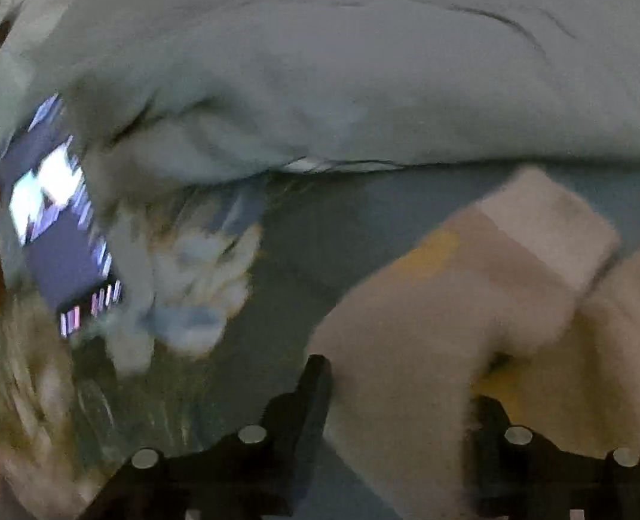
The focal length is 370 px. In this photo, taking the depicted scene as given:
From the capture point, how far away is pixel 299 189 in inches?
8.93

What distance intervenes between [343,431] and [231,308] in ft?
0.365

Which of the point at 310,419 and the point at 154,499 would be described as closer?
the point at 154,499

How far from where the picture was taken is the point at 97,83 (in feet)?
0.694

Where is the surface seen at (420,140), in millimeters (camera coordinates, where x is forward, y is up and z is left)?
(189, 66, -54)

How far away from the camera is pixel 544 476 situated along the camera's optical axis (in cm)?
5.9

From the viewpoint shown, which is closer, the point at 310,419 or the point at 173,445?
the point at 310,419

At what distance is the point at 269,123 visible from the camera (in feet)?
0.662

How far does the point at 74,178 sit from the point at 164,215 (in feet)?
0.244

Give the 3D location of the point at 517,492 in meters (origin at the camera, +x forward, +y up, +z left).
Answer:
(0.059, -0.051, -0.040)

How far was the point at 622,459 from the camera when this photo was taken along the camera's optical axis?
5.5cm

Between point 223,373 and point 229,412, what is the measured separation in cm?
2.2

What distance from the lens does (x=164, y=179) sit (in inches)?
9.13

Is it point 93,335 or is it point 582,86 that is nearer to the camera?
point 582,86

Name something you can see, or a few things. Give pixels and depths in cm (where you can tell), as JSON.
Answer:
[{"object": "duvet", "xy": [374, 56], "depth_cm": 17.9}, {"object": "sweater", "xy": [434, 326]}, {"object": "lit screen", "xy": [57, 229]}]

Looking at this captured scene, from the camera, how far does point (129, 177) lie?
232mm

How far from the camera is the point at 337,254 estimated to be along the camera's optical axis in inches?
7.87

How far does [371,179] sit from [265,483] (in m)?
0.179
